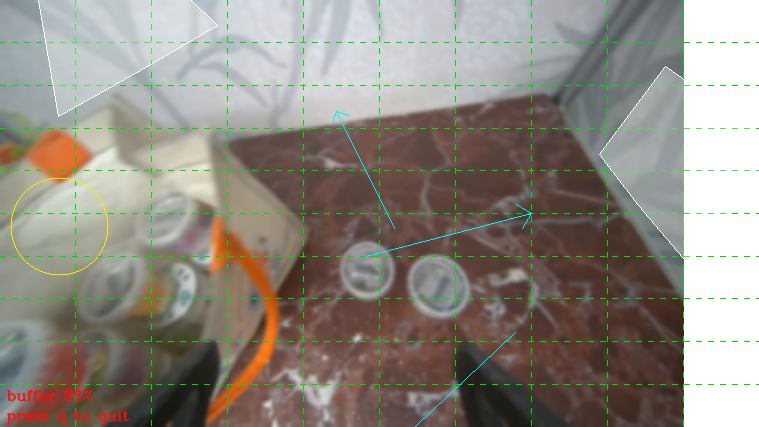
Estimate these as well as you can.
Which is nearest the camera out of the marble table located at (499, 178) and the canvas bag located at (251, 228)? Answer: Should be the canvas bag.
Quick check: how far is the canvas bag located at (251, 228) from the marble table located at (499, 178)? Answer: Approximately 40.7 cm.
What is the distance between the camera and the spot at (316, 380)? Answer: The spot at (316, 380) sits about 31.7 cm away.
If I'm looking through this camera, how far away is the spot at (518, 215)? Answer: That's 37.5 cm.
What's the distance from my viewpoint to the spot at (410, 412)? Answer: Around 28.8 cm.
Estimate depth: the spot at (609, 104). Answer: Close to 42.1 cm.
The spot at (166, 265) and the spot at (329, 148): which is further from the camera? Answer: The spot at (329, 148), it's more distant.
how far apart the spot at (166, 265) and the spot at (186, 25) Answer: Estimated: 36.2 cm.
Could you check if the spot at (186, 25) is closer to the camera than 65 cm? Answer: yes
